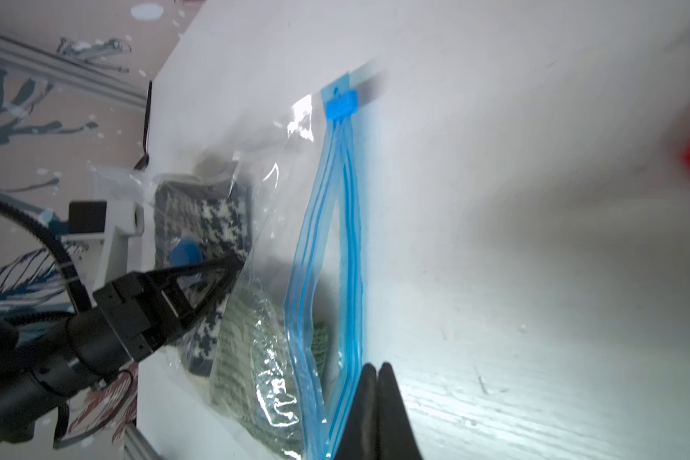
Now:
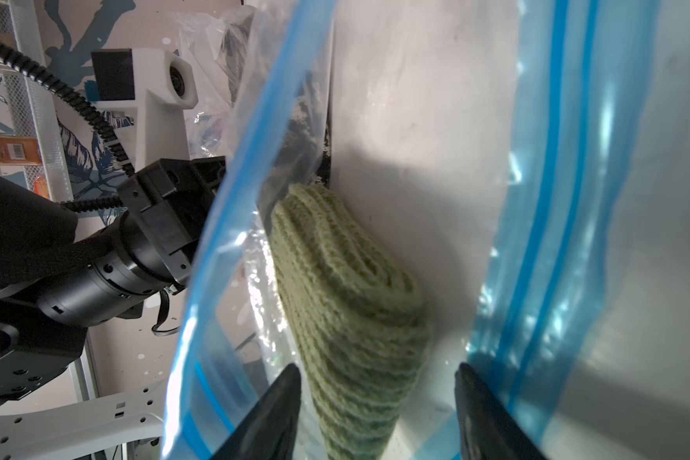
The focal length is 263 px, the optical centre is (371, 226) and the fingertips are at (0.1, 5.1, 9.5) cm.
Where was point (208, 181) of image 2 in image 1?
[158, 285]
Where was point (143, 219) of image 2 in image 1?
[112, 314]
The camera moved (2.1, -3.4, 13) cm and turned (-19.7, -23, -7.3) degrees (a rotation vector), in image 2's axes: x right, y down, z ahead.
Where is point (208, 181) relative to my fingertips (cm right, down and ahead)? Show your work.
Match in image 1: (158, 285)
Lens distortion: small
With the camera's turn undone = (158, 285) rotated by (19.7, 23, 7.3) degrees = (297, 174)
Shift in x = 297 − 208 = 89 px
Pixels from centre = 297 − 371 = -74 px
Depth = (focal length × move right − pixels from centre × move ahead) / shift = (263 × 2.1 − (-74) × 13) / 89 = (552.3 − (-962)) / 89 = 1514.3 / 89 = 17.0 cm
Right of the camera ≈ -10.6 cm
Down from the camera ≈ -2.7 cm
Offset = (right, down, depth) − fingertips = (-10.6, -2.7, 17.0) − (0.1, 5.1, 9.5) = (-10.7, -7.8, 7.5) cm
Between the fingers? no
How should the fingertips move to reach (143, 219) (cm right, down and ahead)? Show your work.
Match in image 1: (112, 314)
Lens distortion: small
With the camera's turn undone = (112, 314) rotated by (19.7, 23, 7.3) degrees = (270, 192)
Shift in x = 270 − 143 = 127 px
Pixels from centre = 270 − 371 = -101 px
Depth = (focal length × move right − pixels from centre × move ahead) / shift = (263 × 2.1 − (-101) × 13) / 127 = (552.3 − (-1313)) / 127 = 1865.3 / 127 = 14.7 cm
Right of the camera = (x − centre x) × depth / focal length = (143 − 371) × 14.7 / 263 = -12.7 cm
Down from the camera = (y − centre y) × depth / focal length = (219 − 226) × 14.7 / 263 = -0.4 cm
Offset = (right, down, depth) − fingertips = (-12.7, -0.4, 14.7) − (0.1, 5.1, 9.5) = (-12.8, -5.5, 5.2) cm
Between the fingers? no
